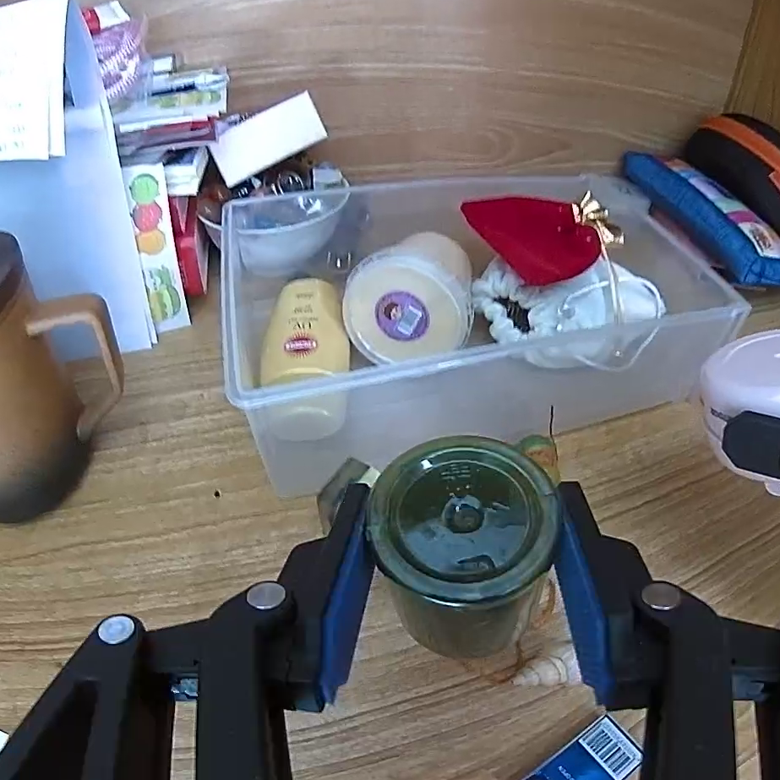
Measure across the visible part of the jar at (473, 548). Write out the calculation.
Real size ≈ 3.7 cm
Edge pixels: (367, 523), (549, 567)
Apparent size = √((549 - 367)² + (567 - 523)²) = 187 px
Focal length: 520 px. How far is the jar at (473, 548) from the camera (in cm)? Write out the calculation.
Distance = focal length × real size / apparent size = 520 × 3.7 / 187 = 10.3 cm
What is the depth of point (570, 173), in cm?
47.6
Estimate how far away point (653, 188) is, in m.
0.450
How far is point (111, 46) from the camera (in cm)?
19.7
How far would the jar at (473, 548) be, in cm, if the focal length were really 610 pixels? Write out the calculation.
Distance = focal length × real size / apparent size = 610 × 3.7 / 187 = 12.1 cm
